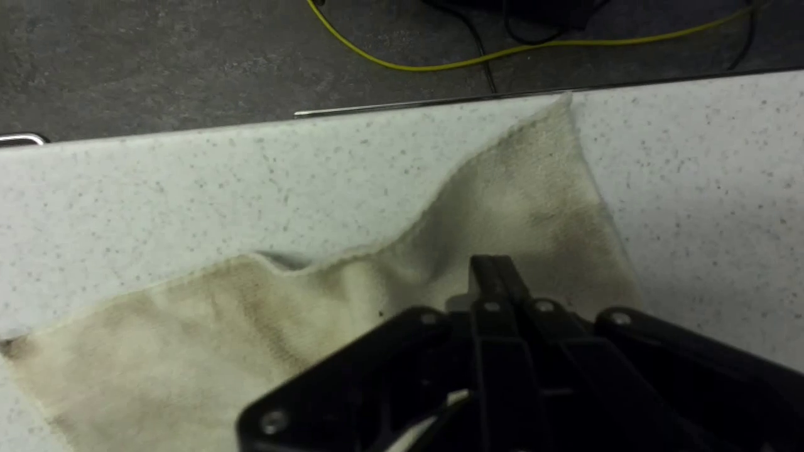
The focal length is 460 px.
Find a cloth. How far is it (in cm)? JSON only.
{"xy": [143, 374], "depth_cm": 21.9}
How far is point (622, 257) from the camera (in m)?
0.193
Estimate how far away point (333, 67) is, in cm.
109.4
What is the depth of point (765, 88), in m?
0.178
